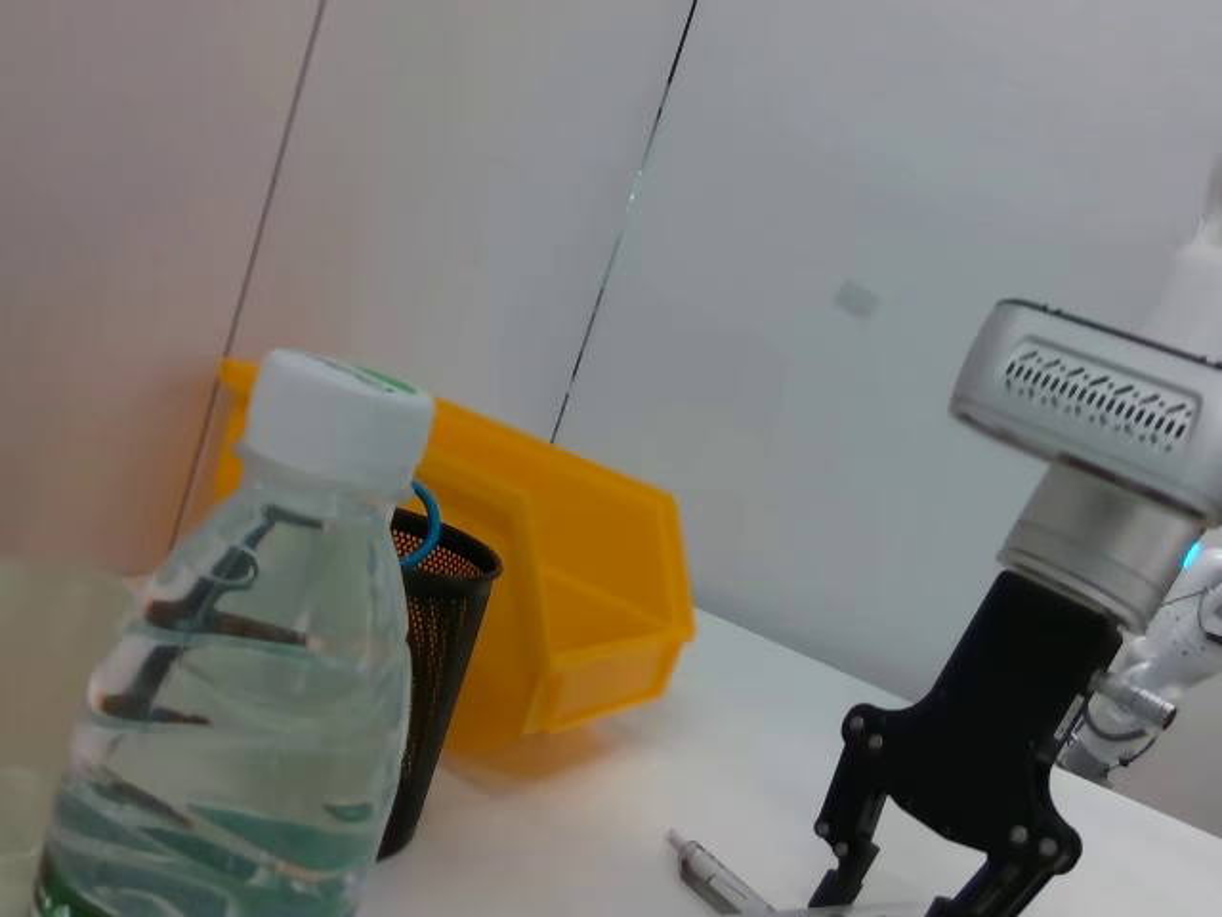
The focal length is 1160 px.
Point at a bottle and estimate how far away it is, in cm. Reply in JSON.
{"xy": [251, 669], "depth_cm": 20.1}
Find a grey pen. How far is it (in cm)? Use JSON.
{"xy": [711, 877], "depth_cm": 44.8}
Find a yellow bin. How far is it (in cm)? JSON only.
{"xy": [575, 595], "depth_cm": 59.2}
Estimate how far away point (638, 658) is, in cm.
53.3
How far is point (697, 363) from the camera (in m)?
0.924
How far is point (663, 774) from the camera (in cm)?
55.0
